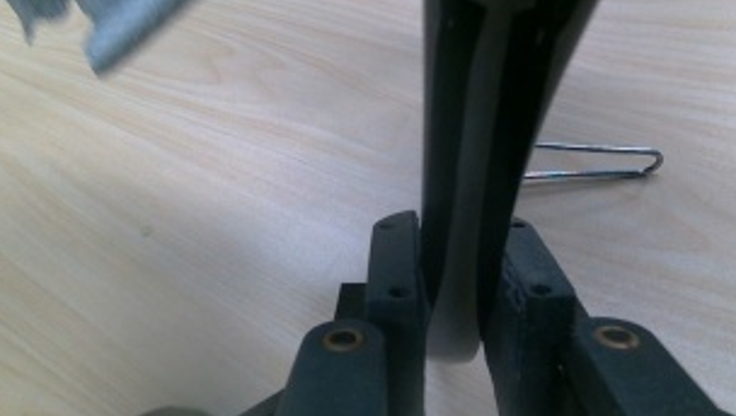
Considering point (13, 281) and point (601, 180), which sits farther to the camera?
point (13, 281)

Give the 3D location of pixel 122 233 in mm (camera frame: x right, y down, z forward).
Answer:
(-109, 12, 241)

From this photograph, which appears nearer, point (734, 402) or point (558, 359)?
point (558, 359)

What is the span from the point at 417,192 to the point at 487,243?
13.4 cm

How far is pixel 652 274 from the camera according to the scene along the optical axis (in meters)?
0.169

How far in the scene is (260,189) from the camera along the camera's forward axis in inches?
9.24

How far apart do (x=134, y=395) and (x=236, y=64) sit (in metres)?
0.176

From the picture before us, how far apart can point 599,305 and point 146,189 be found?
0.202 m

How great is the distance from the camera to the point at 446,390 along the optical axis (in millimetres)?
165

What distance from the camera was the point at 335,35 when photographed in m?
0.284

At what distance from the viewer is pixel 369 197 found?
0.712 ft

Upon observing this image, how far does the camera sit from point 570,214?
0.623ft

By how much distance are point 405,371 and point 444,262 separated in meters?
0.018

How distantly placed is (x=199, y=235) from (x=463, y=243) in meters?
0.172

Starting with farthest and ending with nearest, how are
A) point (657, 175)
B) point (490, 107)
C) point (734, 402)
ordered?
point (657, 175) → point (734, 402) → point (490, 107)

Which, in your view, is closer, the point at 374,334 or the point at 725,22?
the point at 374,334

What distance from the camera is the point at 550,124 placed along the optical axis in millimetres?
216

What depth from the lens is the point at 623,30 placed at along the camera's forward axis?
0.773ft

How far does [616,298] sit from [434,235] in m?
0.116

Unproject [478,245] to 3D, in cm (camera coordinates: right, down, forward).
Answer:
(1.7, 0.6, 7.9)

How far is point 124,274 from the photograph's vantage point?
22.7 cm

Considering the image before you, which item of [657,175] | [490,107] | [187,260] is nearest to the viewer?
[490,107]

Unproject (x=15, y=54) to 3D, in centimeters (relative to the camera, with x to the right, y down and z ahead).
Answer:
(-22.6, -9.9, 35.5)
